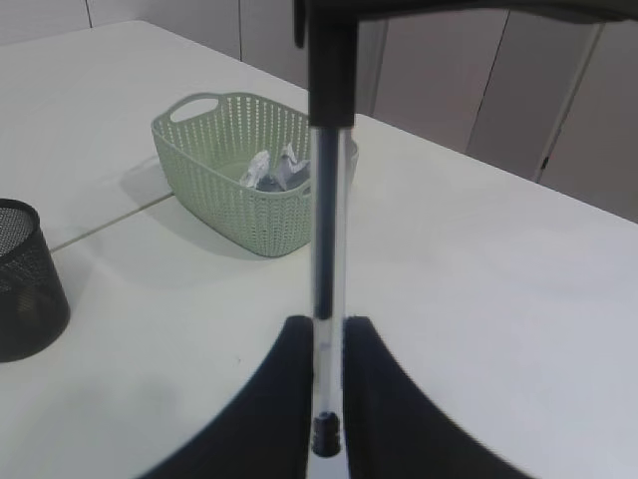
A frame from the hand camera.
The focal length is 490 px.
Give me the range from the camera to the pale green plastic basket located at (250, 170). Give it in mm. 508 mm.
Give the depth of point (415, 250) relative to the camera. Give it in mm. 537 mm.
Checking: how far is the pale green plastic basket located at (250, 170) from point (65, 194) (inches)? 9.4 in.
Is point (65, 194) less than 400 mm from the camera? No.
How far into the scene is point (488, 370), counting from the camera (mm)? 417 mm.
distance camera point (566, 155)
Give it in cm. 152.7 cm.
